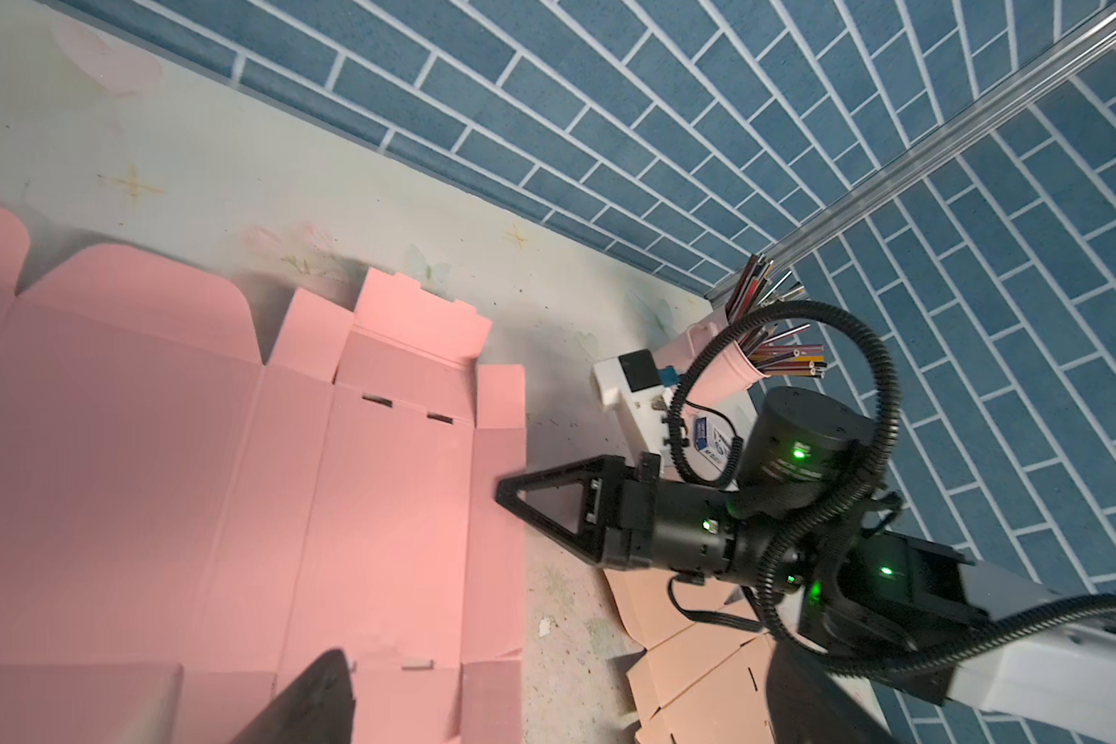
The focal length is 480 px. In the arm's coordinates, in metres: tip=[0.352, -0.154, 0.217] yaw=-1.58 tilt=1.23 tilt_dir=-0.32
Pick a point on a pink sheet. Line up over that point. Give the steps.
Pink sheet: pixel (186, 478)
Where the gripper would land: (250, 737)
Gap right in the picture ≈ -0.064 m
Gap up in the picture ≈ 0.099 m
Picture right, in the arm's axes = (cos(yaw), sin(yaw)) = (cos(-1.58), sin(-1.58)) = (-0.009, -1.000)
Picture up, in the arm's axes = (-sin(yaw), cos(yaw)) = (1.000, -0.009)
Move = gap right * picture right + gap up * picture up = -0.064 * (-0.009, -1.000) + 0.099 * (1.000, -0.009) = (0.100, 0.063) m
Target = tip + move = (0.352, -0.154) + (0.100, 0.063) = (0.452, -0.091) m
Distance to move = sqrt(0.100^2 + 0.063^2) = 0.118 m
Lined up to begin with (within 0.02 m)? 0.118 >= 0.02, so no
